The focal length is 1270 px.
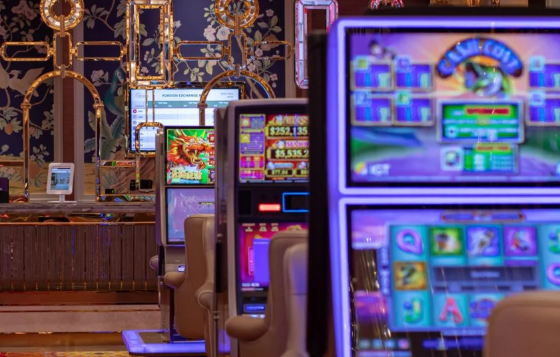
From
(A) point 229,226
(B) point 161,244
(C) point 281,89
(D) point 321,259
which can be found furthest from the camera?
(C) point 281,89

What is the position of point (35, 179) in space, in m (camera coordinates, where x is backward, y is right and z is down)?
(-10.92, -2.12, 0.01)

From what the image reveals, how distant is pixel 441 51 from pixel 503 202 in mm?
337

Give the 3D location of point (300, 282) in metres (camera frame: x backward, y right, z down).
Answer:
(-3.51, 0.05, 0.28)

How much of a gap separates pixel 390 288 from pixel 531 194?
1.21 feet

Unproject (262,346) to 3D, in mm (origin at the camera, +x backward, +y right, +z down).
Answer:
(-4176, -58, 545)

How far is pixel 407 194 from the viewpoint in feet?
8.56

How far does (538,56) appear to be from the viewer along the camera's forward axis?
2.72 metres

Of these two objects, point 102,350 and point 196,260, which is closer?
point 196,260

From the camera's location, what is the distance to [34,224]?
8672 mm

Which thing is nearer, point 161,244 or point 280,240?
point 280,240

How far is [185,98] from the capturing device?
1022cm

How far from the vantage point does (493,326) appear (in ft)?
6.48

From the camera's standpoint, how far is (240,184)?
5.04 metres

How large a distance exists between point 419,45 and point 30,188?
835cm

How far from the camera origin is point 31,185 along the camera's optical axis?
10.7 metres

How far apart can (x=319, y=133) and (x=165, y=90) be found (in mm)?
7730

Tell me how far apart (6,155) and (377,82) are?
8.74 m

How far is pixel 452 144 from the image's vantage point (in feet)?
8.76

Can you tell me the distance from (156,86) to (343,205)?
6398 mm

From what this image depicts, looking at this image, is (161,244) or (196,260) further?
(161,244)

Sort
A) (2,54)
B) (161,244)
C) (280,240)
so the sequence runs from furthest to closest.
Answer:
(2,54) → (161,244) → (280,240)

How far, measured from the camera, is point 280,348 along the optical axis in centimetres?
396
